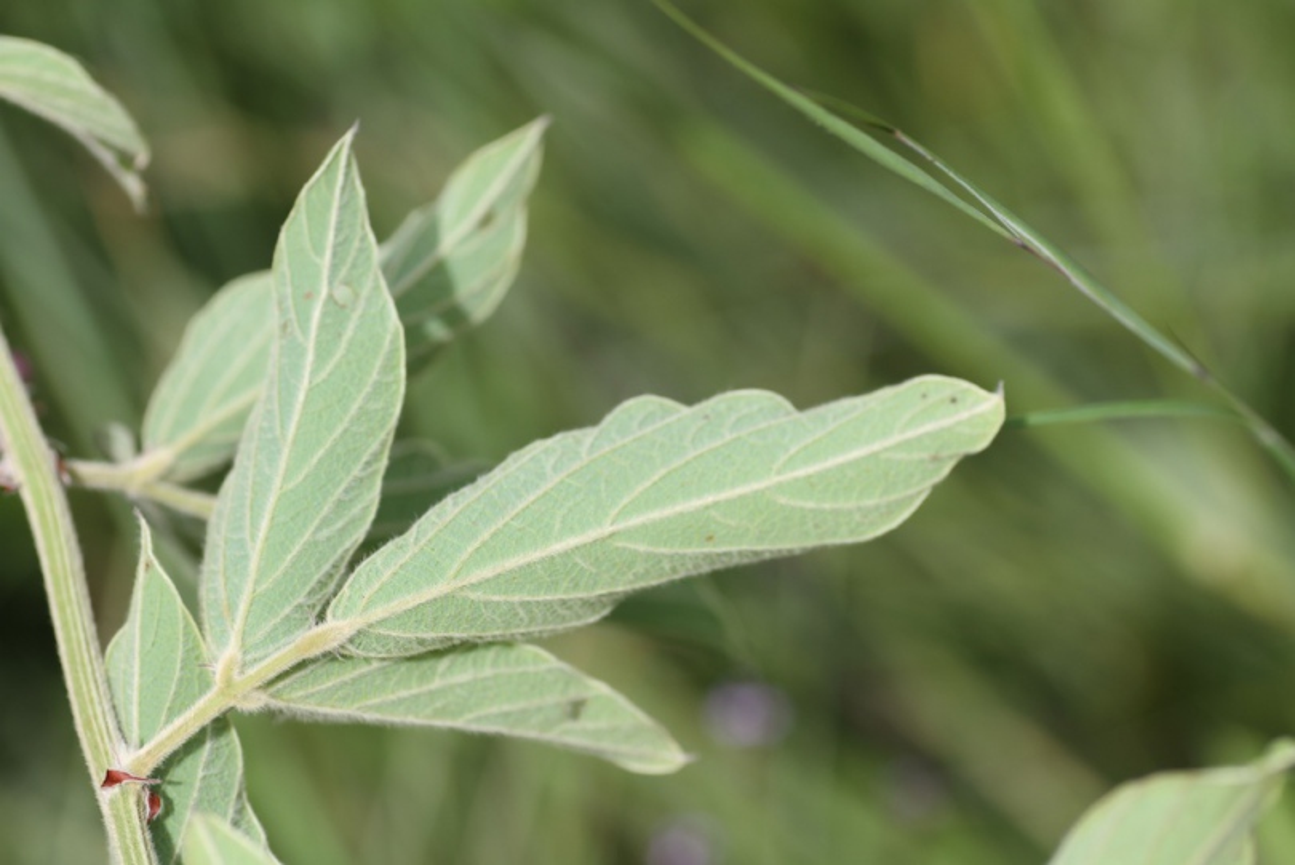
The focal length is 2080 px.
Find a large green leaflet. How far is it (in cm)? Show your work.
Location: (659, 510)
Edges: (328, 611), (1000, 405)
Size in the image = sqrt((1000 - 328)^2 + (611 - 405)^2) = 703 px
Real size: about 5.5 cm
Depth = focal length * real size / size in the image = 2080 * 5.5 / 703 = 16.3 cm
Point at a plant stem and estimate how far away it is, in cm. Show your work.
Location: (143, 483)
Edges: (67, 462), (215, 504)
Size in the image = sqrt((215 - 67)^2 + (504 - 462)^2) = 154 px
Real size: about 1.5 cm
Depth = focal length * real size / size in the image = 2080 * 1.5 / 154 = 20.3 cm
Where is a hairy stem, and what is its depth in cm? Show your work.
Location: (234, 693)
Edges: (125, 766), (350, 624)
Size in the image = sqrt((350 - 125)^2 + (766 - 624)^2) = 266 px
Real size: about 2.1 cm
Depth = focal length * real size / size in the image = 2080 * 2.1 / 266 = 16.4 cm
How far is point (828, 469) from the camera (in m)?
0.158
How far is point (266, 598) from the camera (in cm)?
16.7
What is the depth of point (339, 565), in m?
0.169
